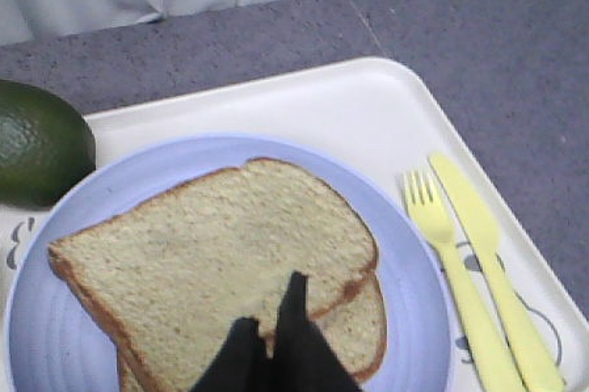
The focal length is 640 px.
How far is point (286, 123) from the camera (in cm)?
42.7
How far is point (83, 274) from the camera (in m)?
0.295
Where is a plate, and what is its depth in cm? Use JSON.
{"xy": [60, 361], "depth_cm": 31.2}
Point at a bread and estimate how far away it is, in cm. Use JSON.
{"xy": [203, 256], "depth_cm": 30.4}
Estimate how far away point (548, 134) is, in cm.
47.0
